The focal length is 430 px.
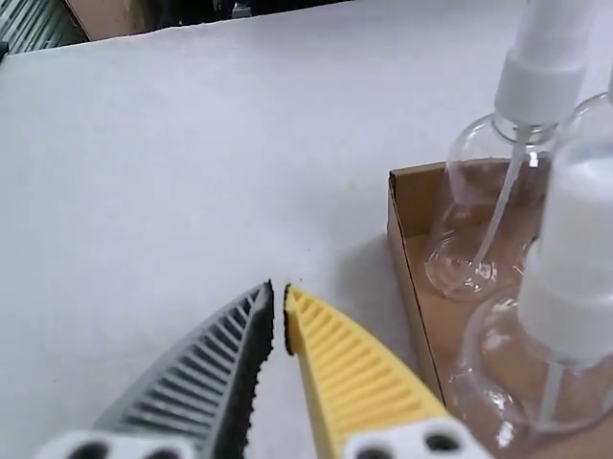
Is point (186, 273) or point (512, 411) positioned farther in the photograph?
point (186, 273)

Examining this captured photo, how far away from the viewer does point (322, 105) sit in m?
0.33

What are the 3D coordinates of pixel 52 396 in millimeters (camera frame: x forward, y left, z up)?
(217, 127, -83)

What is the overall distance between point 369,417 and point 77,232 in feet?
0.83

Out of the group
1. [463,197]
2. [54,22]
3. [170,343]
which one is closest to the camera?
[463,197]

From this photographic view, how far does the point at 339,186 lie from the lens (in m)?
0.28

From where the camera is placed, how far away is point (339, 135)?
12.04 inches

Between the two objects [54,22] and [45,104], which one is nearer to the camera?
[45,104]

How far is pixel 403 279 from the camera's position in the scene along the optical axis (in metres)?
0.21

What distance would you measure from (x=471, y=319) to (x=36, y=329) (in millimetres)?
233

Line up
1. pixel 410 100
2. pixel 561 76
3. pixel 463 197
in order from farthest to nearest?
pixel 410 100
pixel 463 197
pixel 561 76

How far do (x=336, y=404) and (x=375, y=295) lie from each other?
0.14m

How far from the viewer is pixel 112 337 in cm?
23.3

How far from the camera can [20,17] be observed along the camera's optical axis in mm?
775

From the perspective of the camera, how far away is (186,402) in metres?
0.09

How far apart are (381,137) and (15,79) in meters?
0.35

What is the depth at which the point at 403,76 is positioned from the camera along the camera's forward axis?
1.108 feet

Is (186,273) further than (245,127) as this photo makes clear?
No

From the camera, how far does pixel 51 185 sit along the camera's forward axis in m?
0.31

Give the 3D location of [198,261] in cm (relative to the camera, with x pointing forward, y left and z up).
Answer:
(25.5, 6.3, -1.8)

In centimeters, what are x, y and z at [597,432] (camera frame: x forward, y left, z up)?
(18.0, -12.2, -8.4)

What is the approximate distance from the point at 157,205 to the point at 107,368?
10.9cm

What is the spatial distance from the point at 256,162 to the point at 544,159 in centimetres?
19.2
